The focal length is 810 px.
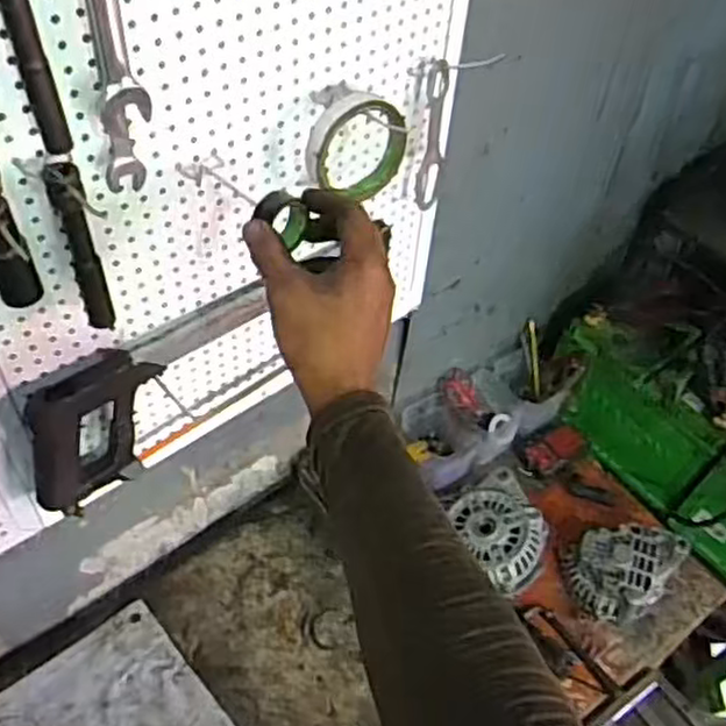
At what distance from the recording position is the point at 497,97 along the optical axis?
87.0 cm

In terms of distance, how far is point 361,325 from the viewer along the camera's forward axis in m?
0.489

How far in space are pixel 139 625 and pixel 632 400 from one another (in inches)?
31.86

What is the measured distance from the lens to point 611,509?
1.255m

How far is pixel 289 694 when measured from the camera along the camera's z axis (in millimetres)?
963

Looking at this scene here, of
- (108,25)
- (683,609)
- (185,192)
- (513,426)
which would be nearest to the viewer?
(108,25)

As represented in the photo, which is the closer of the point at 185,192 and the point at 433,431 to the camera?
the point at 185,192

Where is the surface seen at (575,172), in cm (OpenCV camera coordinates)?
(29.4, -26.2, 112.3)

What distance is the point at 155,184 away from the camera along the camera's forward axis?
622 millimetres

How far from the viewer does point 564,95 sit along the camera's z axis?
963 mm

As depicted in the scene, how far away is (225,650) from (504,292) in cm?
63.8

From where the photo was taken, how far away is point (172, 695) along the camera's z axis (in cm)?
94.8

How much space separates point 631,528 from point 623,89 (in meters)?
0.609

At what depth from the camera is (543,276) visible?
4.178 feet

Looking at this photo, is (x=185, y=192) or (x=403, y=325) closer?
(x=185, y=192)

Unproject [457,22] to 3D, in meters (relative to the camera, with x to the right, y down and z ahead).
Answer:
(0.087, -0.309, 0.746)

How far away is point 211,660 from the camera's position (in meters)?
0.981

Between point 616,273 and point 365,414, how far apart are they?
1.077 m

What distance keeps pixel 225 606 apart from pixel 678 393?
2.429ft

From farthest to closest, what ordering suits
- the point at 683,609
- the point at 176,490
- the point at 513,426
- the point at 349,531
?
the point at 513,426 > the point at 683,609 > the point at 176,490 > the point at 349,531

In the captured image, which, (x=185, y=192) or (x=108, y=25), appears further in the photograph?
(x=185, y=192)

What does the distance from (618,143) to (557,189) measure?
0.378ft

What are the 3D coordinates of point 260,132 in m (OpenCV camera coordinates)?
(-0.082, -0.185, 0.661)
